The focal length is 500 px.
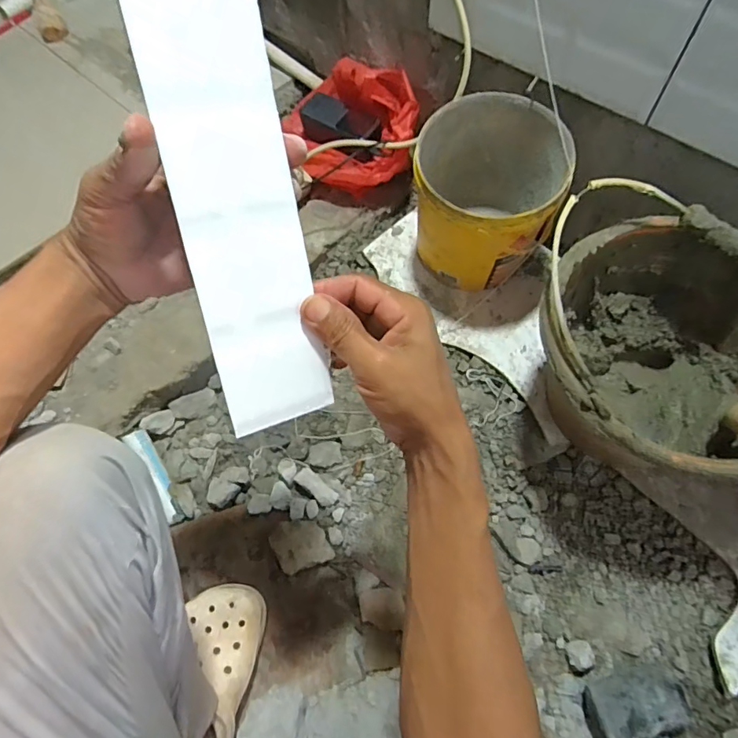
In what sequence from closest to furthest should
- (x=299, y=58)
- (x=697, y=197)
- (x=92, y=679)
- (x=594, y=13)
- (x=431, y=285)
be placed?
(x=92, y=679), (x=594, y=13), (x=697, y=197), (x=431, y=285), (x=299, y=58)

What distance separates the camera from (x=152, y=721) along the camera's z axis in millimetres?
333

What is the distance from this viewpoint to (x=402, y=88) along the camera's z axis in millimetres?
721

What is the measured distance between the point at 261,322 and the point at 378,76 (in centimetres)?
58.6

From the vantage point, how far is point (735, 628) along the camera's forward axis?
563 millimetres

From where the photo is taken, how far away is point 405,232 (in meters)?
0.814

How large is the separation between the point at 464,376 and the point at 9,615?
0.578 meters

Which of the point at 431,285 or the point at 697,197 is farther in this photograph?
the point at 431,285

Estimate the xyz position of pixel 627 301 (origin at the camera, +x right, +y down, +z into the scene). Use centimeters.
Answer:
(32.1, -8.3, 63.2)

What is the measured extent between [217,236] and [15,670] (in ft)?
0.874

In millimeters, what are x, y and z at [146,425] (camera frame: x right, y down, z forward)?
(-310, 79, 682)

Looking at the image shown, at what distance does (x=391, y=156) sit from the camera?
0.774 meters

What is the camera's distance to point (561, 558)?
25.24 inches

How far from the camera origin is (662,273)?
60.9 centimetres

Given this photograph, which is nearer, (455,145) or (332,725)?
(332,725)

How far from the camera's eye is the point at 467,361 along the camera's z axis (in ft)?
2.383

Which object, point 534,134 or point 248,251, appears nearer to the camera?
point 248,251

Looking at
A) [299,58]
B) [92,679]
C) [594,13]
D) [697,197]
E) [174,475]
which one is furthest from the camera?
[299,58]

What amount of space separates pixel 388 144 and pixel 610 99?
29.4cm

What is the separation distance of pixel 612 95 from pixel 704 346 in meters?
0.318

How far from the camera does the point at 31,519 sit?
0.260m

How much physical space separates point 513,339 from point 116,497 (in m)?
0.578

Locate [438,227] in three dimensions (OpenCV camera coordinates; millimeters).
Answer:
(88, -179, 639)
